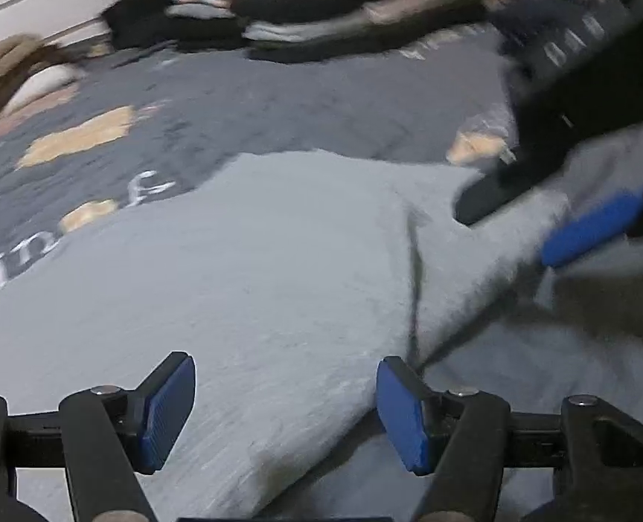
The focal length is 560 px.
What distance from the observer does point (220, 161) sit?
530 mm

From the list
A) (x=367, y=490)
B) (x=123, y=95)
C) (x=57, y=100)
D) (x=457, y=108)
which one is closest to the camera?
(x=367, y=490)

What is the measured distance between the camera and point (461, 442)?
0.085 metres

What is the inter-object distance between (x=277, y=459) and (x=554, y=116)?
15.0 cm

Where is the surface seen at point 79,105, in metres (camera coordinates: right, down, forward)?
(-0.495, -0.317, 1.034)

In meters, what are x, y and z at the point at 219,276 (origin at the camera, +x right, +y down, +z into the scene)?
(-0.057, 0.009, 0.309)

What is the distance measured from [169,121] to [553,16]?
1.682ft

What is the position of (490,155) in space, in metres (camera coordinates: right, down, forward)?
(0.125, -0.077, 0.393)

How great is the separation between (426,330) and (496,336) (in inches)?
1.51

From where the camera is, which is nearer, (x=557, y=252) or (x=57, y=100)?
(x=557, y=252)

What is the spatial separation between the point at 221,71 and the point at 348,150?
0.553m

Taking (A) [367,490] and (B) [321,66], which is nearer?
(A) [367,490]

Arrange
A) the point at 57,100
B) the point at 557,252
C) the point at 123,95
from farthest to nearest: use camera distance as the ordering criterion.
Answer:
the point at 57,100, the point at 123,95, the point at 557,252

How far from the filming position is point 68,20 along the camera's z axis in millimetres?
1513

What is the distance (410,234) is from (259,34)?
720 millimetres

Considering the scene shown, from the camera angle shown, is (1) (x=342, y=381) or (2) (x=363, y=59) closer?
(1) (x=342, y=381)

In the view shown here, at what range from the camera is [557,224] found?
28.0cm

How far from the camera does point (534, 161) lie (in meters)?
0.177

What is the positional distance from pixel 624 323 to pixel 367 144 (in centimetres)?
29.4

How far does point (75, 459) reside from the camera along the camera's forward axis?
75 mm

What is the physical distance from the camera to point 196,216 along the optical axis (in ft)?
1.288

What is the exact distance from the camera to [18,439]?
0.287ft

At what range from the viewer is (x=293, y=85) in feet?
2.241
